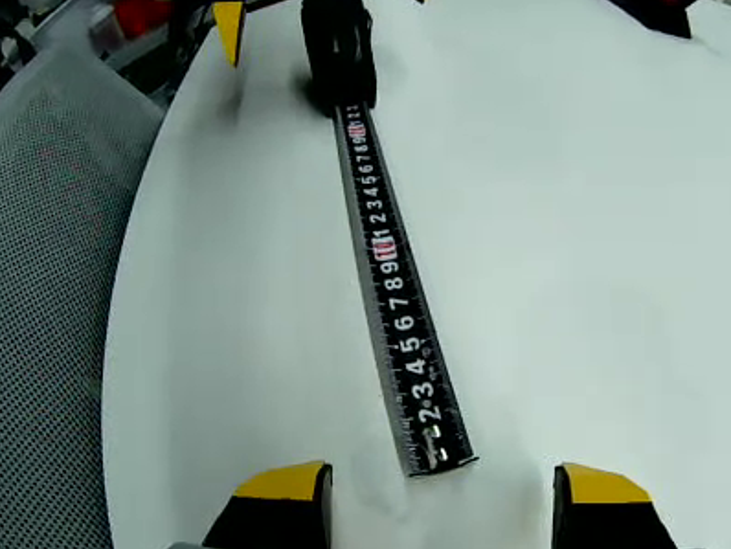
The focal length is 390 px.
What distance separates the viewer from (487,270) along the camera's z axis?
0.573ft

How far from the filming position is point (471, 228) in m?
0.189

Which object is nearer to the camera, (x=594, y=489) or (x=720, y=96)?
(x=594, y=489)

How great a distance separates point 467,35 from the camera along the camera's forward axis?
308mm

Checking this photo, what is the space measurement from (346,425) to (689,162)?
0.259 metres

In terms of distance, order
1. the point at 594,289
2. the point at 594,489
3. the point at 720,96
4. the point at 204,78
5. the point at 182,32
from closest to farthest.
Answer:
the point at 594,489, the point at 594,289, the point at 720,96, the point at 204,78, the point at 182,32

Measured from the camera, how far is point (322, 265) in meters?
0.197

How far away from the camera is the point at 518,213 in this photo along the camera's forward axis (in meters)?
0.188

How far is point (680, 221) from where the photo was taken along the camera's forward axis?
0.535 ft

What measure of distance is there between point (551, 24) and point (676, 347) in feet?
1.136

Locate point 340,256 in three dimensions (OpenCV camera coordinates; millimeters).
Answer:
(-13, -9, 197)

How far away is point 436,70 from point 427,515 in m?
0.300

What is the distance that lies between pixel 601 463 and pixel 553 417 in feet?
0.094

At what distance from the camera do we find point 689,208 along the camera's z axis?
16.5 centimetres

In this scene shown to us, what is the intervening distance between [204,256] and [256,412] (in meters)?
0.102

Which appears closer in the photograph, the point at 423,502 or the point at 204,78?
the point at 423,502

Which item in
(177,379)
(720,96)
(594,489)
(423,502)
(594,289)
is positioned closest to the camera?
(594,489)

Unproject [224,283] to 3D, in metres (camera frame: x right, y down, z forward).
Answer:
(-0.078, 0.005, 0.204)

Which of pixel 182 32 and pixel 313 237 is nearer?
pixel 313 237

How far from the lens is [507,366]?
0.491 feet

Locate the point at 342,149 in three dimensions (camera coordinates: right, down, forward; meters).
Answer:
(-0.016, -0.078, 0.235)

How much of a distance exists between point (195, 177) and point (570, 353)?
0.267 metres

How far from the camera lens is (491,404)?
0.470ft
